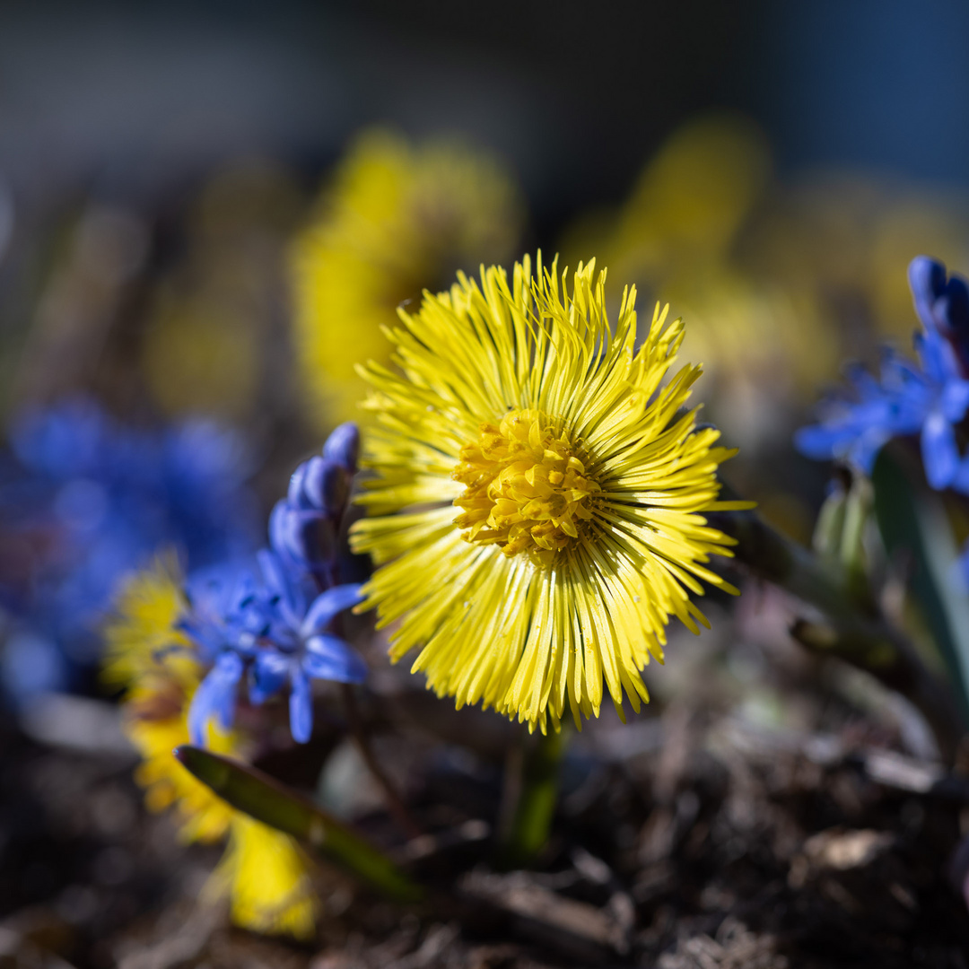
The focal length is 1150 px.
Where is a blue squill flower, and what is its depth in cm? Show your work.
Position in the image: (279, 602)
Opposite edges: (200, 744), (352, 424)
Size in pixels = sqrt((352 - 200)^2 + (744 - 424)^2) = 354 px
Actual size ≈ 2.2 cm
Depth = focal length * actual size / size in pixels = 1150 * 2.2 / 354 = 7.1 cm
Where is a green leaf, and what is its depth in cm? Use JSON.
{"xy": [938, 587], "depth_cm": 9.1}
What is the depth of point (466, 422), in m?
0.072
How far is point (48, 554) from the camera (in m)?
0.127
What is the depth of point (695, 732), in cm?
9.6
